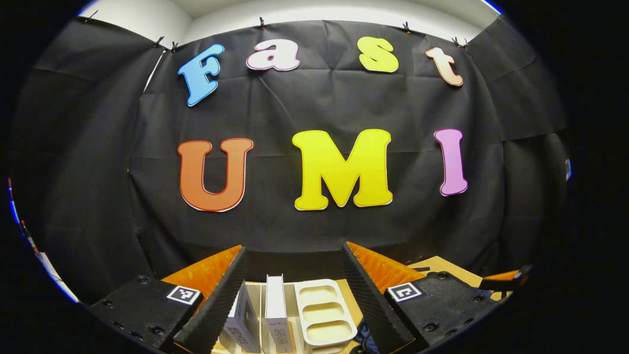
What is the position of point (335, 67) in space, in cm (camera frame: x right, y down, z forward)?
(9.6, -48.0, 61.5)

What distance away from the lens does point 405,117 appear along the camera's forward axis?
0.616 metres

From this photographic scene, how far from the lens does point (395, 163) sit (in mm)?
591

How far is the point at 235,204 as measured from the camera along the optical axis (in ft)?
1.784

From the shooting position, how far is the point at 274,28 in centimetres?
61.2

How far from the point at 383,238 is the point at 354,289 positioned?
1.811 feet

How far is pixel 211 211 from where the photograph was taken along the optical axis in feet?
1.738

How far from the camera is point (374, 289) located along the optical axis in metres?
0.079

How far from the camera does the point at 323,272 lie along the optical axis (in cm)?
57.6

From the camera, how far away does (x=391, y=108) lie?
0.615m

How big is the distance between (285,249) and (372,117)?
0.577 metres

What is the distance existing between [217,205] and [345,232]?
0.417 metres

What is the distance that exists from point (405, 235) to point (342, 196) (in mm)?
309

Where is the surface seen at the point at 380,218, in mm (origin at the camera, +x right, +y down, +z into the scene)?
(221, 156, 584)

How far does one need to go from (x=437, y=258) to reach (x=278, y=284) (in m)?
0.725

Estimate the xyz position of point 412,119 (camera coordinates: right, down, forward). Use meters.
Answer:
(0.380, -0.240, 0.619)

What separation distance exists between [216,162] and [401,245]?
0.724 m

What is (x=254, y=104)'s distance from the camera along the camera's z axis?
58.0cm
